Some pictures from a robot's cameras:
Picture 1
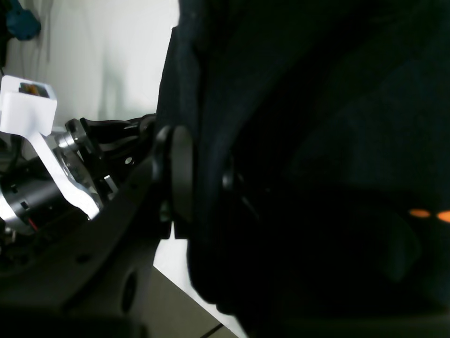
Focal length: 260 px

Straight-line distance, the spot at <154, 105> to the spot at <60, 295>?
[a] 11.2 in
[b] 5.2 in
[a]
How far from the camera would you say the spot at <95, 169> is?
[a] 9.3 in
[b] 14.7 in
[a]
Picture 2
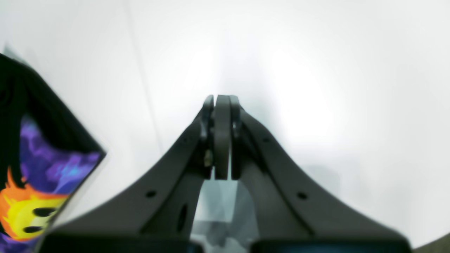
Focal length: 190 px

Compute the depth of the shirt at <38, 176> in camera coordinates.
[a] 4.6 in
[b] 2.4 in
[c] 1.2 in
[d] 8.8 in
[d]
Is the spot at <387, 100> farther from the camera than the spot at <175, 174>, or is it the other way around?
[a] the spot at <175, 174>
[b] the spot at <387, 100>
[b]
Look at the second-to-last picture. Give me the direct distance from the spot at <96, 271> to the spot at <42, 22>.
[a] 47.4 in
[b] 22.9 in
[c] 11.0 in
[b]
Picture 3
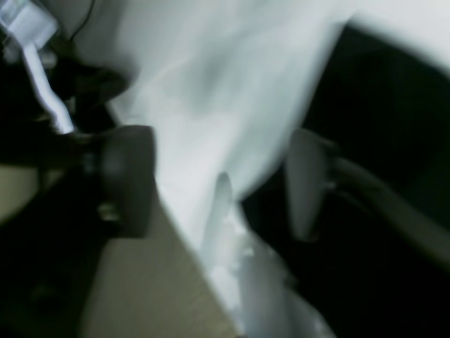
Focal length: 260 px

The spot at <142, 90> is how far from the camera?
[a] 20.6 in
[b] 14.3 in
[b]
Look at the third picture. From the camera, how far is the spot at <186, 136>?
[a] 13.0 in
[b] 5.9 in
[a]
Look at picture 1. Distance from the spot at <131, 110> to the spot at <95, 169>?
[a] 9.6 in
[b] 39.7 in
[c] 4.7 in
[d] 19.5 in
[c]
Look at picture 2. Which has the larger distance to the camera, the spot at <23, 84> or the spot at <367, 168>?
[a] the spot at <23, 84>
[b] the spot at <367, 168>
[a]
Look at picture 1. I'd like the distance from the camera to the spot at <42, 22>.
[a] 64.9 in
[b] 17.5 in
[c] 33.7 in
[b]
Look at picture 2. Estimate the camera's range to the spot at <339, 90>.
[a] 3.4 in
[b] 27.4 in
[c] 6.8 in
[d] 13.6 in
[c]
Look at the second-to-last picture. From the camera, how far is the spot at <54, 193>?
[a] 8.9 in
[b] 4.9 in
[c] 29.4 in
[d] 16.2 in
[a]
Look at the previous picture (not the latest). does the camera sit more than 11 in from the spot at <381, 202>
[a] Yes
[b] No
[b]
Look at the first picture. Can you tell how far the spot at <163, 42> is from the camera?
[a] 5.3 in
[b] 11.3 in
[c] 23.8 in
[b]
